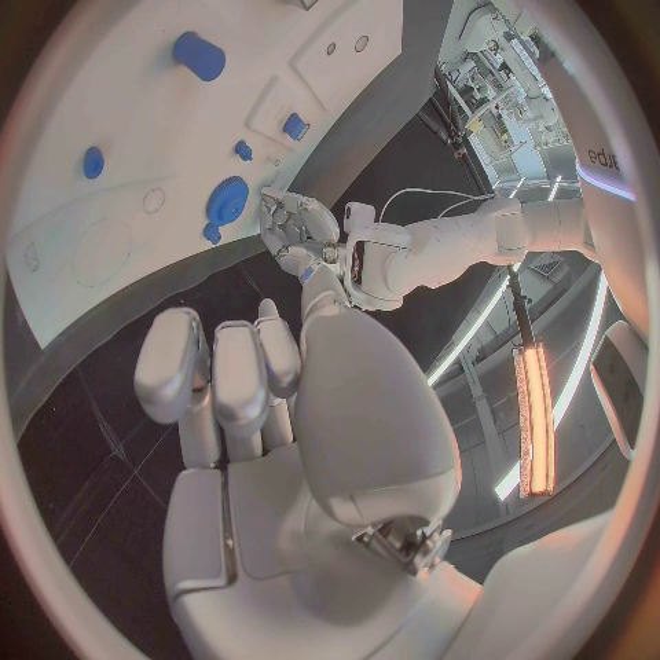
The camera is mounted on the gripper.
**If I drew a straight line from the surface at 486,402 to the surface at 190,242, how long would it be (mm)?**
Approximately 2937 millimetres

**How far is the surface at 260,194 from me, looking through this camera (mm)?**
Approximately 263 millimetres

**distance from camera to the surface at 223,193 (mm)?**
Approximately 178 millimetres

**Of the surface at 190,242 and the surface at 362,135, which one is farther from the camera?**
The surface at 362,135

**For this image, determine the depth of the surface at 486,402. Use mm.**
Approximately 1799 millimetres

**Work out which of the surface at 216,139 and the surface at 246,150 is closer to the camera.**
The surface at 216,139

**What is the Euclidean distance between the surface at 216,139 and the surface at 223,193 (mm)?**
Approximately 60 millimetres

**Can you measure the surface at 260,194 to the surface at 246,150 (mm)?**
Approximately 122 millimetres

